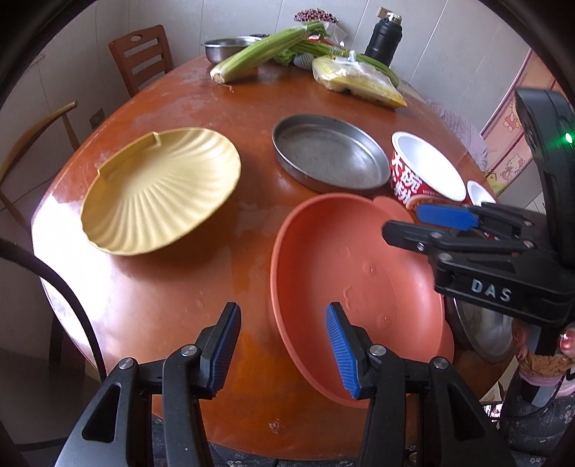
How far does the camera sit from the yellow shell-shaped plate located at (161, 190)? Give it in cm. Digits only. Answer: 16.8
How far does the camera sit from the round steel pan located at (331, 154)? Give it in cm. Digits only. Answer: 23.8
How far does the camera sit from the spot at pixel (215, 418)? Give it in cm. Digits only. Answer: 10.4
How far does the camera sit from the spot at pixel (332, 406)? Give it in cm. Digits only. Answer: 11.9
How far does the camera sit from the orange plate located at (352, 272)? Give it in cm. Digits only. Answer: 16.4
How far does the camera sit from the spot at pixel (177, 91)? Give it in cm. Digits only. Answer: 28.5
